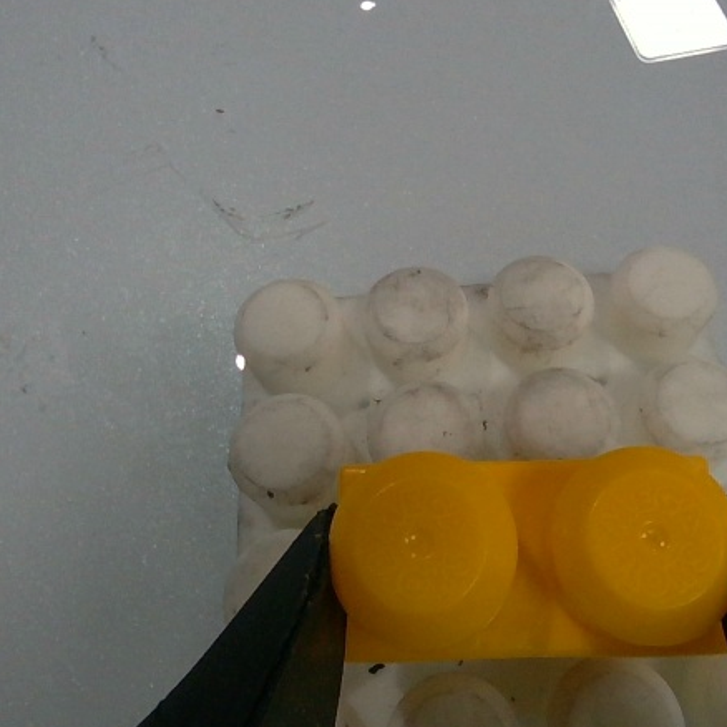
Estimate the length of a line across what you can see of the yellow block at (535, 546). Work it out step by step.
True size ~ 2.9 cm
Edges: (534, 462), (538, 657)
Size in the image = sqrt((538 - 534)**2 + (657 - 462)**2) = 195 px
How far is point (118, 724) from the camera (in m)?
0.149
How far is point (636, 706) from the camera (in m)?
0.125
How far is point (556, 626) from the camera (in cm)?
9.7
